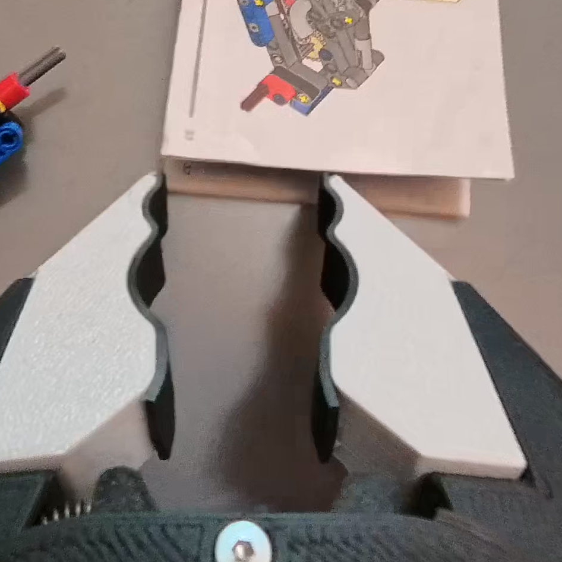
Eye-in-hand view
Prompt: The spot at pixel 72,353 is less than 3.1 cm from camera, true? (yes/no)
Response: no

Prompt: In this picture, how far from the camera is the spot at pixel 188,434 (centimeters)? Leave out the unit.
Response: 14.6

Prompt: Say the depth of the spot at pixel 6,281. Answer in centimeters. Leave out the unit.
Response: 14.2

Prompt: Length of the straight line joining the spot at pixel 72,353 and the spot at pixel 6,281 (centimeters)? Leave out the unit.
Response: 8.5

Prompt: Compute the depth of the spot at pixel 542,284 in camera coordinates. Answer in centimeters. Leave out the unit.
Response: 16.7

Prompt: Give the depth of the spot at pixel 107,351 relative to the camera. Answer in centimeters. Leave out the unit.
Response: 7.7

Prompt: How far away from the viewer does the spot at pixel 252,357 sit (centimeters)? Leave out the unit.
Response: 15.1

